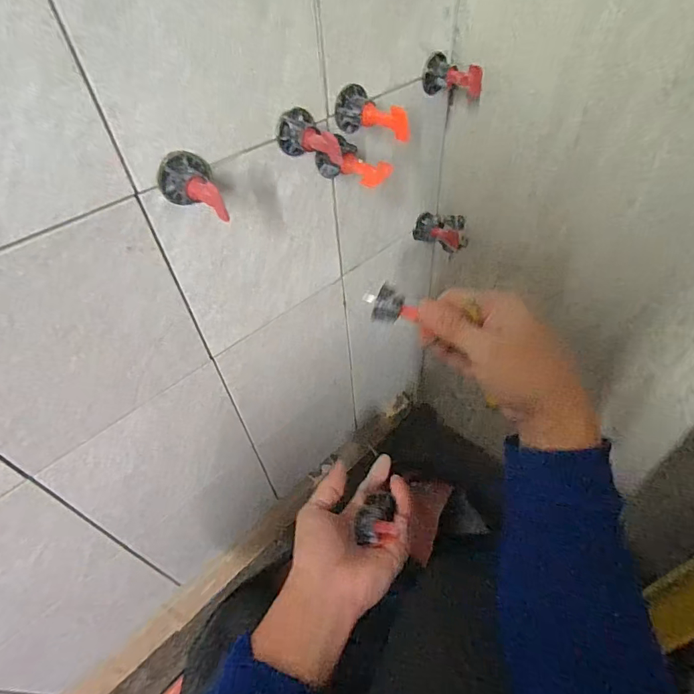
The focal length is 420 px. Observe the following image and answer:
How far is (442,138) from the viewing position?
42.4 centimetres

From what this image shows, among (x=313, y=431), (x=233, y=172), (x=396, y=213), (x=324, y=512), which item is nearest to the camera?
(x=233, y=172)

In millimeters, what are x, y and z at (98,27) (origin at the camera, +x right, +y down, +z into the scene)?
(-118, -152, 196)

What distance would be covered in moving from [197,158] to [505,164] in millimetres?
291

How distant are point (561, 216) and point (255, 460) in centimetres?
41.2

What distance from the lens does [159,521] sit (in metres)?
0.419

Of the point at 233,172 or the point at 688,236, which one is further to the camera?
the point at 688,236

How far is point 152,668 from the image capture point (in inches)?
24.93

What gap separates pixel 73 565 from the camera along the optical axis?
37.0 centimetres

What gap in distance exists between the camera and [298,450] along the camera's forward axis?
54.5 cm

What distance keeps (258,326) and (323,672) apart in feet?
0.902

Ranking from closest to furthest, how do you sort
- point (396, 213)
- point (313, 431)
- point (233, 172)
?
point (233, 172) < point (396, 213) < point (313, 431)

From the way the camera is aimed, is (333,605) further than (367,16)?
Yes

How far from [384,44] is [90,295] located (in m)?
0.279

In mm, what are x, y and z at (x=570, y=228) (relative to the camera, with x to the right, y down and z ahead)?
(208, -111, 390)

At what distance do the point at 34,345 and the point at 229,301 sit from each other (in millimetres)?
134

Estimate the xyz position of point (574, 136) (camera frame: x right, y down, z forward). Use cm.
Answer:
(18.8, -17.4, 34.4)

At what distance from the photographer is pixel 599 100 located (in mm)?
317

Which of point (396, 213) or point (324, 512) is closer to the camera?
point (324, 512)

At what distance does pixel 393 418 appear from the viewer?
2.307ft

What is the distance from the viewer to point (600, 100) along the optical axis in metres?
0.316

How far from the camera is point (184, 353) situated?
334mm

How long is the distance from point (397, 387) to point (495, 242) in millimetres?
288
